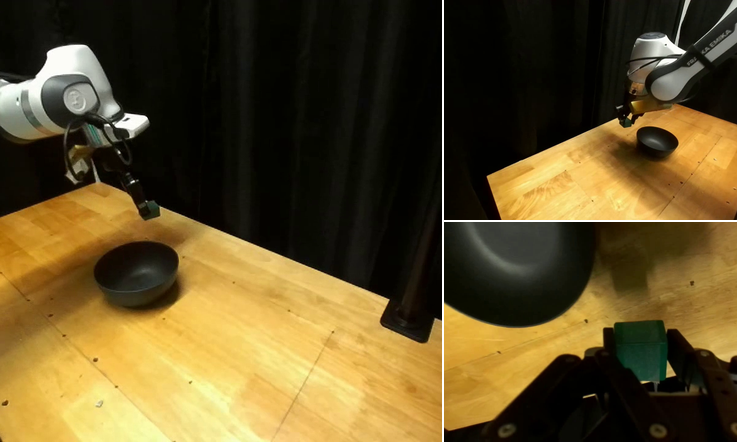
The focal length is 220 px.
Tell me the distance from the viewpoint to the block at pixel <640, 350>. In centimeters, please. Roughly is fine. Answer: 15 centimeters.
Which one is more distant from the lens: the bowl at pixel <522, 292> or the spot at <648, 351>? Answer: The bowl at pixel <522, 292> is the more distant one.
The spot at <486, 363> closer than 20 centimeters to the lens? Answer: No
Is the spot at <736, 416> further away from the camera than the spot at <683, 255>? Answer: No
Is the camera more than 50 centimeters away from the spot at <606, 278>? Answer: No
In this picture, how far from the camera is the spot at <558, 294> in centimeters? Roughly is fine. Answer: Approximately 24 centimeters.
